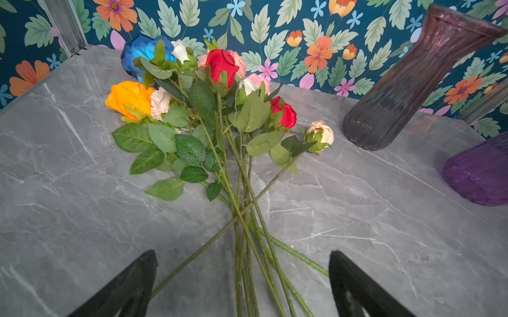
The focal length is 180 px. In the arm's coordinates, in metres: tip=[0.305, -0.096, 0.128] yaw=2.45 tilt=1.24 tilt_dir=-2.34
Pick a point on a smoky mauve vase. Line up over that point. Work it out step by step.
Smoky mauve vase: pixel (454, 33)
Spot straight below the gripper: (221, 297)
Offset right in the picture ≈ 0.262 m
Offset up in the picture ≈ 0.247 m
Picture right, in the arm's axes = (cos(yaw), sin(yaw)) = (cos(2.45), sin(2.45)) = (-0.770, 0.638)
Picture up, in the arm's axes = (-sin(yaw), cos(yaw)) = (-0.638, -0.770)
Move = offset right × picture right + offset up × picture up = 0.262 × (-0.770, 0.638) + 0.247 × (-0.638, -0.770) = (-0.359, -0.023) m
Target = tip + move = (0.305, -0.096) + (-0.359, -0.023) = (-0.054, -0.119) m
Distance to move = √((-0.359)² + (-0.023)²) = 0.360 m
Lined up before moving (within 0.02 m)? 0.360 ≥ 0.02, so no
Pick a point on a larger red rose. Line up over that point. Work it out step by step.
Larger red rose: pixel (219, 60)
Spot straight below the gripper: (221, 297)
Offset right in the picture ≈ -0.040 m
Offset up in the picture ≈ 0.262 m
Picture right, in the arm's axes = (cos(yaw), sin(yaw)) = (cos(2.45), sin(2.45)) = (-0.770, 0.638)
Picture up, in the arm's axes = (-sin(yaw), cos(yaw)) = (-0.638, -0.770)
Move = offset right × picture right + offset up × picture up = -0.040 × (-0.770, 0.638) + 0.262 × (-0.638, -0.770) = (-0.136, -0.227) m
Target = tip + move = (0.305, -0.096) + (-0.136, -0.227) = (0.169, -0.323) m
Distance to move = √((-0.136)² + (-0.227)²) = 0.265 m
Lined up before moving (within 0.02 m)? 0.265 ≥ 0.02, so no
